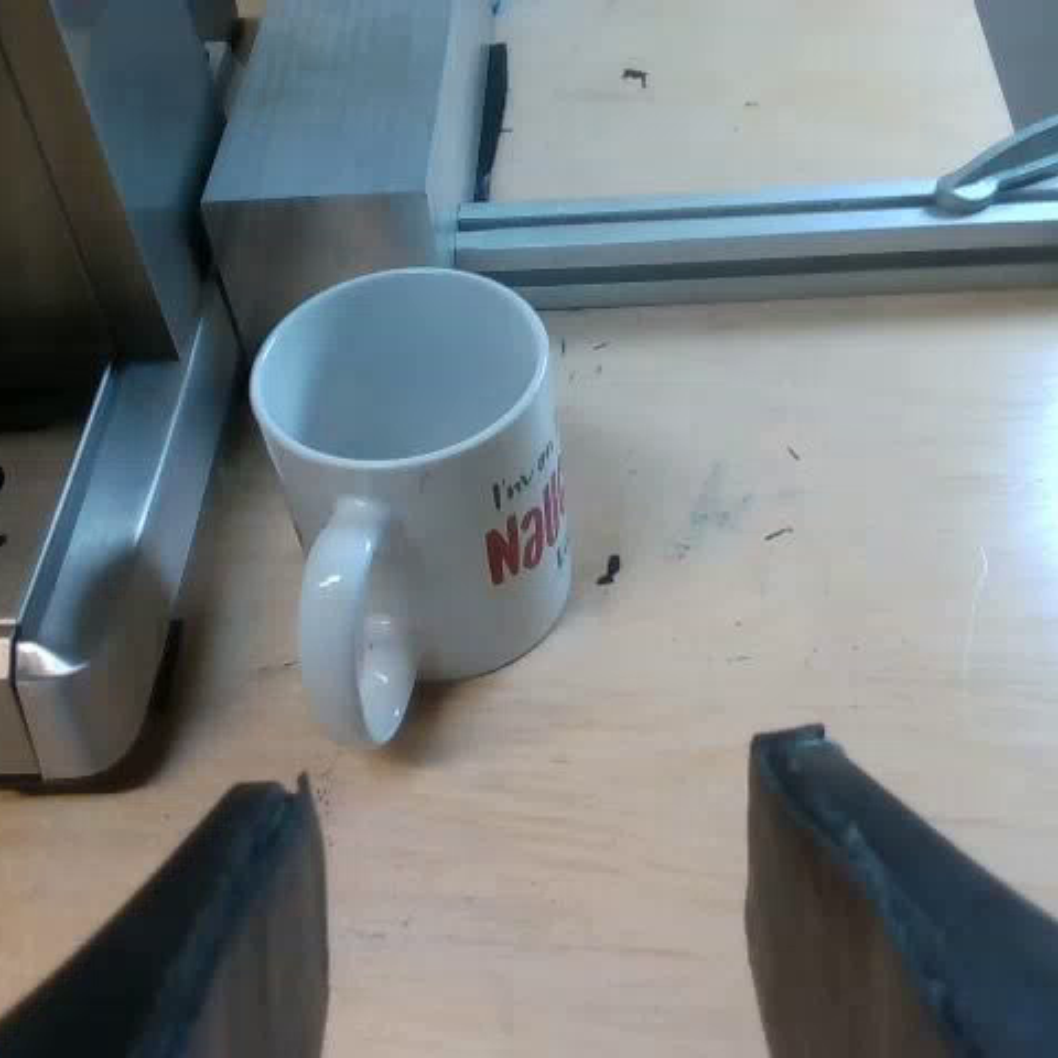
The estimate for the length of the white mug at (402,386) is 119mm.
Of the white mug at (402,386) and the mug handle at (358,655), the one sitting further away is the white mug.
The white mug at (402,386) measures 75mm across.
